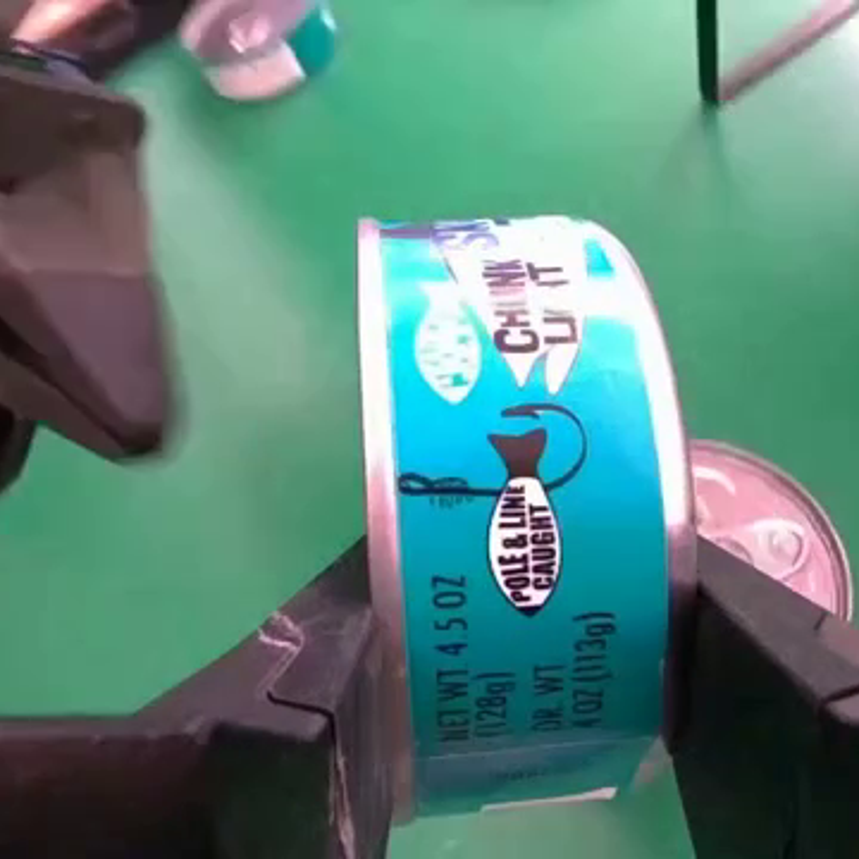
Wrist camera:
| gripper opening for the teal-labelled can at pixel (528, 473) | 0.034m |
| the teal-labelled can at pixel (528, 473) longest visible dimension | 0.071m |
